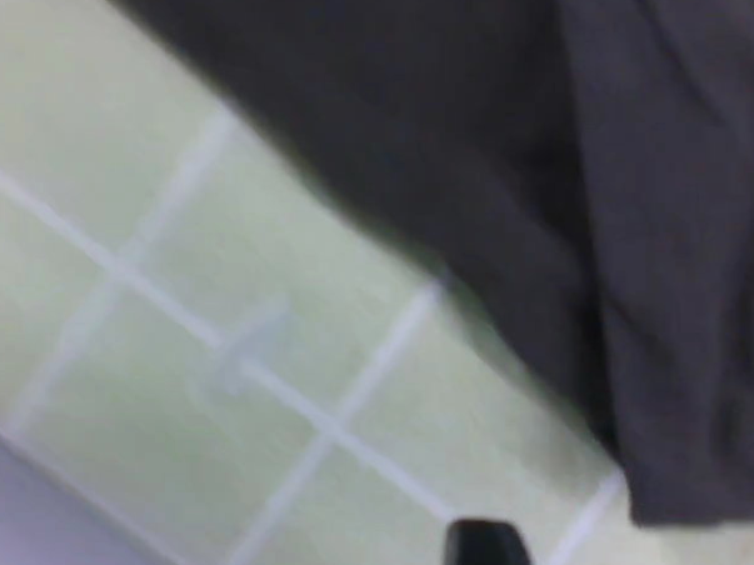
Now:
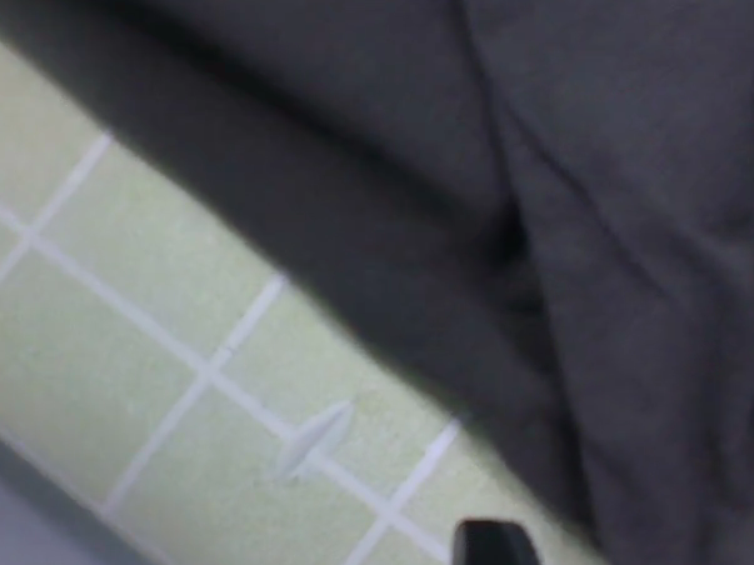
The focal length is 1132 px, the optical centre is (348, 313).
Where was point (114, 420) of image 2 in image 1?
[13, 327]
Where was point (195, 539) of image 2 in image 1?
[112, 460]
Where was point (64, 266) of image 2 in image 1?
out of view
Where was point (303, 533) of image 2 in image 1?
[235, 451]
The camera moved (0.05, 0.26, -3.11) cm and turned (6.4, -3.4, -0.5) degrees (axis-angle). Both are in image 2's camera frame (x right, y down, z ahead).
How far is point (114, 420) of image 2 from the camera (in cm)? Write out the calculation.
In image 1: (13, 327)
Lens distortion: small
Without the rotation = (13, 327) rotated by (-6.4, 3.4, 0.5) degrees = (82, 450)
Parallax in x = 82 − 114 = -32 px
Pixels from centre = 82 − 348 = -266 px
Depth = (focal length × move right − pixels from centre × move ahead) ÷ parallax = (1132 × 0.05 − (-266) × (-3.11)) ÷ (-32) = (56.6 − 827.26) ÷ (-32) = -770.66 ÷ (-32) = 24.1 cm
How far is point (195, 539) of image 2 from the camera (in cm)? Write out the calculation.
In image 1: (112, 460)
Lens distortion: small
Without the rotation = (112, 460) rotated by (-6.4, 3.4, 0.5) degrees = (175, 587)
Parallax in y = 587 − 539 = 48 px
Pixels from centre = 587 − 313 = 274 px
Depth = (focal length × move down − pixels from centre × move ahead) ÷ parallax = (1132 × 0.26 − 274 × (-3.11)) ÷ 48 = (294.32 − (-852.14)) ÷ 48 = 1146.46 ÷ 48 = 23.9 cm
